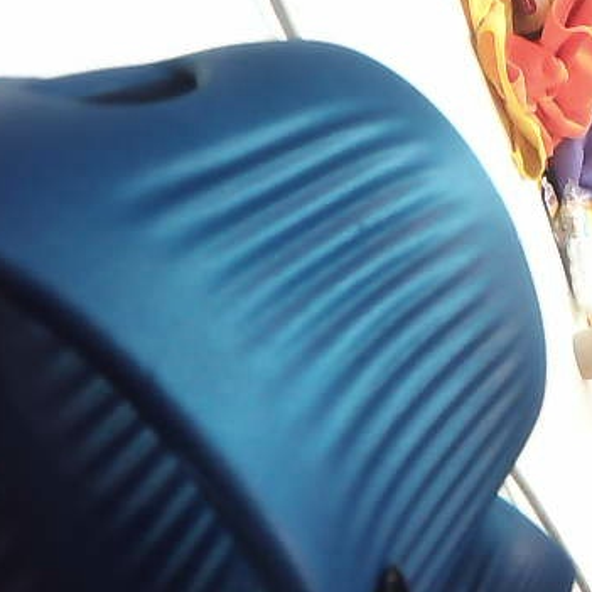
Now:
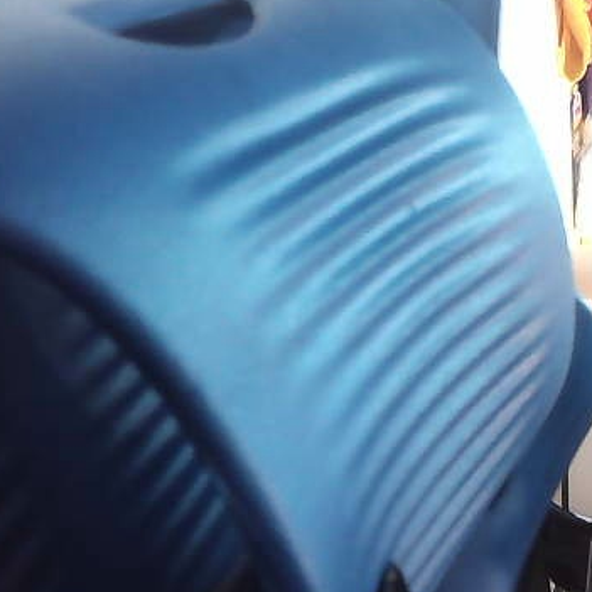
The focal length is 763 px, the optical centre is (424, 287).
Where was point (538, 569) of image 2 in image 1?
out of view
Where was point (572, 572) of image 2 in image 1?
out of view
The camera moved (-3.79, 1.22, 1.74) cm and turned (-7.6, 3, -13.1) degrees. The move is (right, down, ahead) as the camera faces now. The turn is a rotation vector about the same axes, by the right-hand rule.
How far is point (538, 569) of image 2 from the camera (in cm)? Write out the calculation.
In image 1: out of view, so can't triangulate
Depth ≈ 257.3 cm
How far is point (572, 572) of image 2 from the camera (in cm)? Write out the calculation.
In image 1: out of view, so can't triangulate
Depth ≈ 248.3 cm
